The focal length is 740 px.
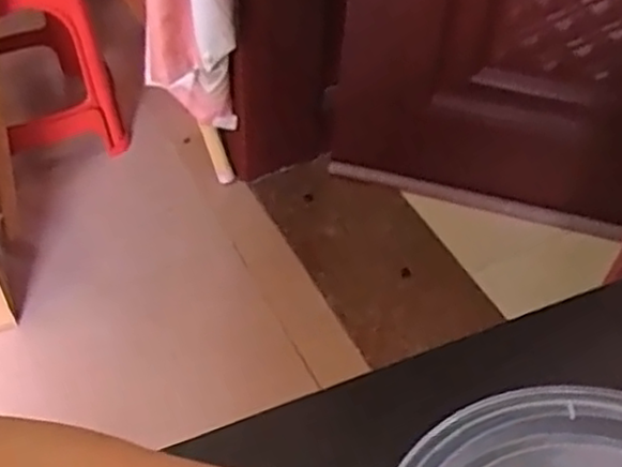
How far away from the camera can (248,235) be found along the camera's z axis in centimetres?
142.7

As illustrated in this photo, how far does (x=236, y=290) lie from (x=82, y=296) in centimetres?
28.7

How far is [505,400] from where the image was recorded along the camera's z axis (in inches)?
16.06

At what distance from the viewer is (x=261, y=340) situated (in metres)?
1.291

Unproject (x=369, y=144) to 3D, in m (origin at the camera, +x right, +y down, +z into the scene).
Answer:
(0.119, -0.184, 1.608)

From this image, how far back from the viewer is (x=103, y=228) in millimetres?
1436

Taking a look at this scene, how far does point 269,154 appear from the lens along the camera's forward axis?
164.0 cm

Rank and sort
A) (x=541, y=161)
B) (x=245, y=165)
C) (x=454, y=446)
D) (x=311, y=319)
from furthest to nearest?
(x=245, y=165) → (x=541, y=161) → (x=311, y=319) → (x=454, y=446)

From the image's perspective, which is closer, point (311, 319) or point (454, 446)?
point (454, 446)

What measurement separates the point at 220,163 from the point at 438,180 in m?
0.460

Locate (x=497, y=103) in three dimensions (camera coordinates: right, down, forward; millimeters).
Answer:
(345, -239, 1459)

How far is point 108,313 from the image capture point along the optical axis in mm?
1314

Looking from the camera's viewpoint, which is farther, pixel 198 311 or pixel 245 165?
pixel 245 165

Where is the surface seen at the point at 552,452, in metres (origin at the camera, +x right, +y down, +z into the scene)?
(0.129, 0.118, 0.401)

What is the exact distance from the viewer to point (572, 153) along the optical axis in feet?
4.755

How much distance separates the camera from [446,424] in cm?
39.7

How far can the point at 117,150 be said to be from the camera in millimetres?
1636

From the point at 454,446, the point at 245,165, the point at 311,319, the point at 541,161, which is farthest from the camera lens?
the point at 245,165

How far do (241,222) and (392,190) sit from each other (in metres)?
0.339

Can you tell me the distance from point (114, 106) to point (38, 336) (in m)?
0.559

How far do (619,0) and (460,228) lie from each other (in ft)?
1.589

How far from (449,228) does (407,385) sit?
111.8 centimetres
